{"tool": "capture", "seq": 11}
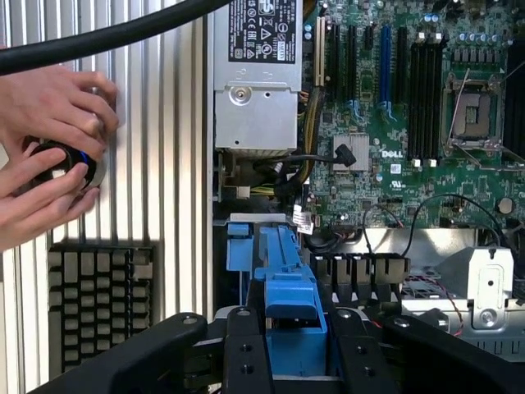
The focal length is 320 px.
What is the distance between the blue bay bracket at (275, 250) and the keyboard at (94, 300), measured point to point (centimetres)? Close to 31.3 cm.
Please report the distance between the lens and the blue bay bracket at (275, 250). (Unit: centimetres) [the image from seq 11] It's 17.0 cm away.
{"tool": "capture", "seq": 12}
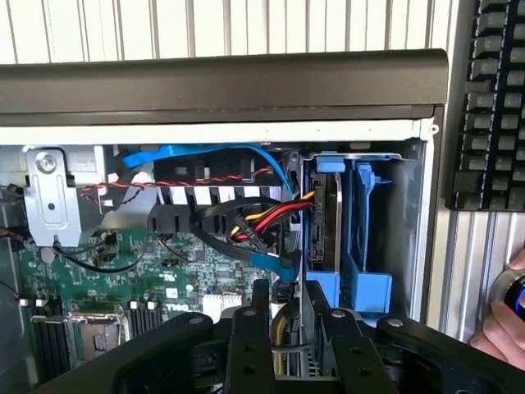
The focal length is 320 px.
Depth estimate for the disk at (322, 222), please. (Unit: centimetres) 20.5 cm.
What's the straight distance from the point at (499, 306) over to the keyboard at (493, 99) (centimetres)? It's about 22.1 cm.
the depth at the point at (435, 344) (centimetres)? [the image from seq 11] It's 9.1 cm away.
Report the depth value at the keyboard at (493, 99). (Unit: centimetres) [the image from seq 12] About 29.4 cm.
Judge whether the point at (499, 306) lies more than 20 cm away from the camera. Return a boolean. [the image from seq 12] true
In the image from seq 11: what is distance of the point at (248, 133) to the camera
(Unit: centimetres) I'd say 24.6 cm.
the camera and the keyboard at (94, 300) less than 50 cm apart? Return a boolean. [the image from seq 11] true
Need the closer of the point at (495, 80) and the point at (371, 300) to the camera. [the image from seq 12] The point at (371, 300), by the look of it.
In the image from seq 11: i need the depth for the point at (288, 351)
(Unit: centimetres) It's 10.7 cm away.
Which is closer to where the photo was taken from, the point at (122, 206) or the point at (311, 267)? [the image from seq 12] Closer: the point at (311, 267)
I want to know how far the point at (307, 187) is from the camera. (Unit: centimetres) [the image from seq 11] The depth is 35.3 cm.
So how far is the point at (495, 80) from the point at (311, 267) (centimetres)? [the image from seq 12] Close to 25.4 cm.
